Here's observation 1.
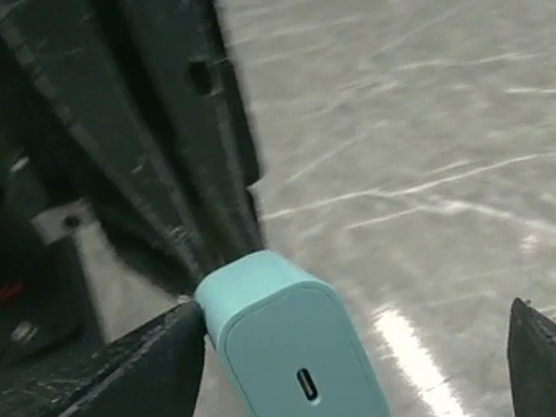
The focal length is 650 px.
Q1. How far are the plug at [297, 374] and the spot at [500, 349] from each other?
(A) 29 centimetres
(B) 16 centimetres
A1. (A)

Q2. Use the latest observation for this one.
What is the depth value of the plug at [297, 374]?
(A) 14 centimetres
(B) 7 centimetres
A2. (A)

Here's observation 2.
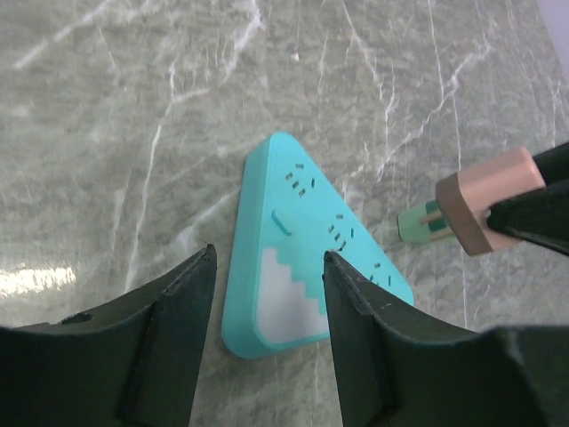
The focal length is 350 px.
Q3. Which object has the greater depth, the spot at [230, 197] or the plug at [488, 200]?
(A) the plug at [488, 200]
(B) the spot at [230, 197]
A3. (B)

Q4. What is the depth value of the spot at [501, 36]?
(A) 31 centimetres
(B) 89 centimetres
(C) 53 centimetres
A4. (C)

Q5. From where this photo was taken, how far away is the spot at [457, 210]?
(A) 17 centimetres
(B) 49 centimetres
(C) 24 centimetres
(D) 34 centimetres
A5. (A)

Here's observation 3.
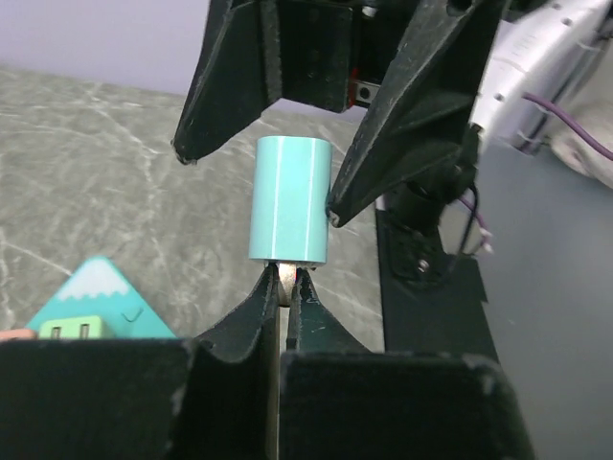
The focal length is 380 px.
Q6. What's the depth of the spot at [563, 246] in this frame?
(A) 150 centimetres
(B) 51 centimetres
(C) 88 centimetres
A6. (B)

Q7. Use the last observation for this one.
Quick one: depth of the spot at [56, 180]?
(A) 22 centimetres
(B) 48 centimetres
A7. (B)

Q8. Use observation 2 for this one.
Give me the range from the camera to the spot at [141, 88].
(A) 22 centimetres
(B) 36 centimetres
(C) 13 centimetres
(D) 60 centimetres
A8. (A)

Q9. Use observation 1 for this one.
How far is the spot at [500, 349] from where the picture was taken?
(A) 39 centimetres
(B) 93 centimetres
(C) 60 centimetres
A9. (A)

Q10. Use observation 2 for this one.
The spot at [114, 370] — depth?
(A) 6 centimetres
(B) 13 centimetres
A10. (A)

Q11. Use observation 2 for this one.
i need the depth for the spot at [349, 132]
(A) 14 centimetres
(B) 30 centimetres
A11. (B)

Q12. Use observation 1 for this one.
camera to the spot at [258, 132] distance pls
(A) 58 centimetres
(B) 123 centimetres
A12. (A)

